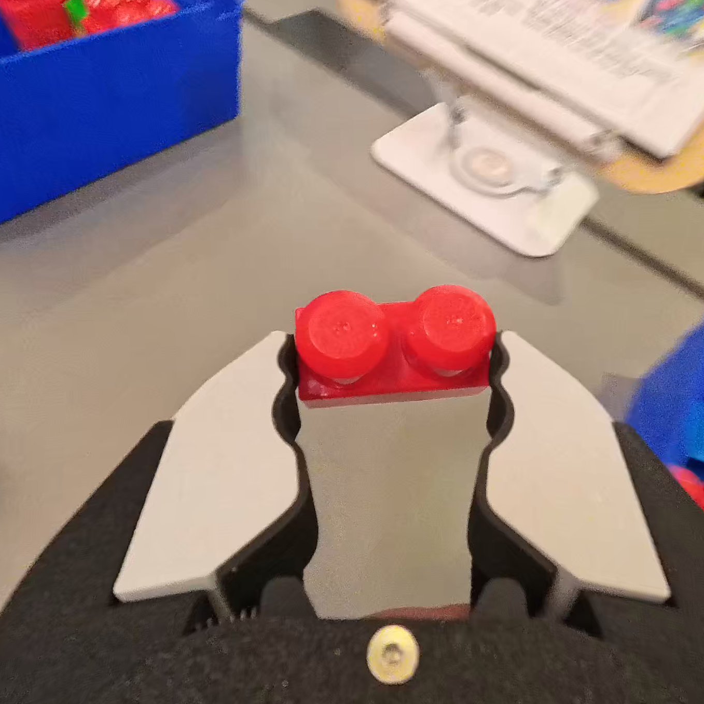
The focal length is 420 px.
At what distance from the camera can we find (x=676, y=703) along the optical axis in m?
0.041

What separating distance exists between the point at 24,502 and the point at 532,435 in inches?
11.26

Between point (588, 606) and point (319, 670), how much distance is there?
0.124 ft

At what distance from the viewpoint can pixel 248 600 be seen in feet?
0.222

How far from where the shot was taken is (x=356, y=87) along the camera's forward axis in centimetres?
52.7

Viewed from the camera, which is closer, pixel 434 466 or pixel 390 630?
pixel 390 630

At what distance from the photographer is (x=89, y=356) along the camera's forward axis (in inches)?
12.01

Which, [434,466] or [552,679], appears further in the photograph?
[434,466]

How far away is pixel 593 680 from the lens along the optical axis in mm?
43

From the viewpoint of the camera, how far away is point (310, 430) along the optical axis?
0.290m

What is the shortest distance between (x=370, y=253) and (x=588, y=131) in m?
0.191

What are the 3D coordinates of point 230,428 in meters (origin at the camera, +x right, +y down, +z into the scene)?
(-0.025, 0.016, 0.090)

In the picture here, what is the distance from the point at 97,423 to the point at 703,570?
0.308 metres

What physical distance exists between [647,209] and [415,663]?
0.582m

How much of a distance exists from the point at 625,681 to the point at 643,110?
1.142 feet

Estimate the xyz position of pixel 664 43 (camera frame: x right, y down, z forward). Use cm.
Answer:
(20.4, -20.1, 25.7)

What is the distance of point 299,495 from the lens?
0.074 meters

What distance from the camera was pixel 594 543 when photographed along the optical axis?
2.39 inches

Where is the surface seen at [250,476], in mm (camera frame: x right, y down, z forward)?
(-18, 23, 78)

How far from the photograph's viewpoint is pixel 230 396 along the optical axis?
0.328 feet
